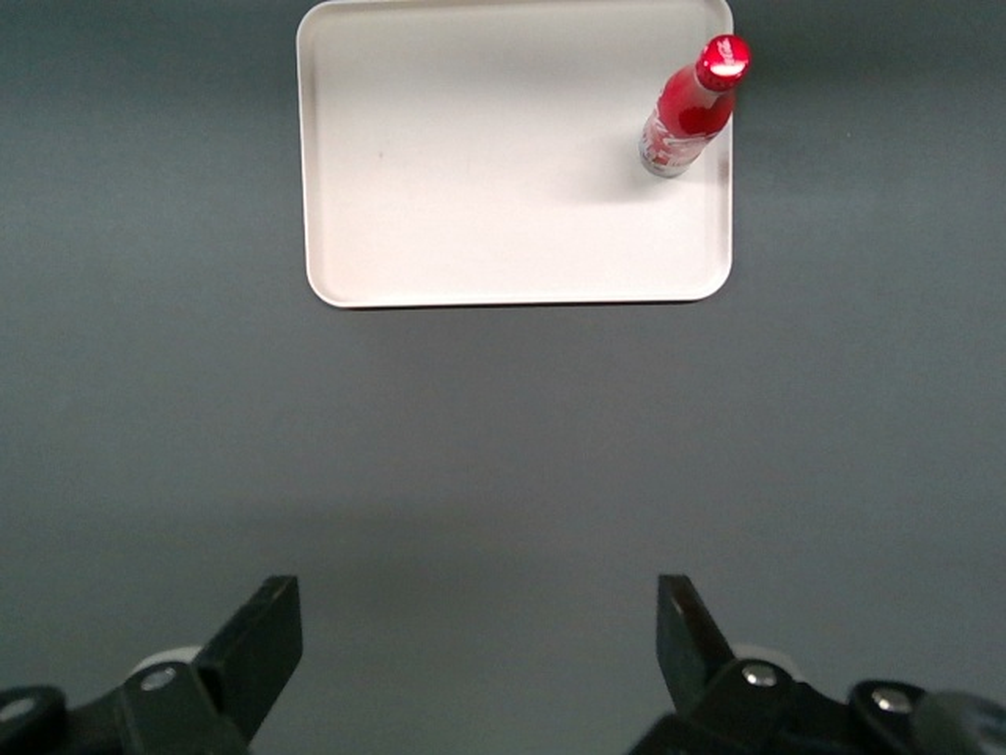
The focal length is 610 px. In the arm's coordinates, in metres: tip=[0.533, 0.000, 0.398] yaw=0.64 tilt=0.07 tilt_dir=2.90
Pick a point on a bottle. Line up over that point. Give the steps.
Bottle: pixel (693, 109)
Spot straight below the gripper: (521, 403)
Offset right in the image ≈ 0.119 m
Offset up in the image ≈ 0.205 m
Image right, in the arm's axes = (cos(yaw), sin(yaw)) = (cos(0.64), sin(0.64)) = (0.802, 0.597)
Image up, in the arm's axes = (-sin(yaw), cos(yaw)) = (-0.597, 0.802)
Move = offset right × image right + offset up × image up = 0.119 × (0.802, 0.597) + 0.205 × (-0.597, 0.802) = (-0.027, 0.235) m
New position = tip + move = (0.533, 0.000) + (-0.027, 0.235) = (0.506, 0.235) m
Length of the move = √((-0.027)² + 0.235²) = 0.237 m
Lined up already (within 0.02 m)? 0.237 ≥ 0.02, so no
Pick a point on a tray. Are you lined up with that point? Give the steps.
Tray: pixel (477, 176)
Spot straight below the gripper: (521, 403)
Offset right in the image ≈ -0.036 m
Offset up in the image ≈ 0.203 m
Image right, in the arm's axes = (cos(yaw), sin(yaw)) = (cos(0.64), sin(0.64)) = (0.802, 0.597)
Image up, in the arm's axes = (-sin(yaw), cos(yaw)) = (-0.597, 0.802)
Move = offset right × image right + offset up × image up = -0.036 × (0.802, 0.597) + 0.203 × (-0.597, 0.802) = (-0.150, 0.141) m
New position = tip + move = (0.533, 0.000) + (-0.150, 0.141) = (0.383, 0.141) m
Length of the move = √((-0.150)² + 0.141²) = 0.206 m
Lined up (within 0.02 m)? 0.206 ≥ 0.02, so no
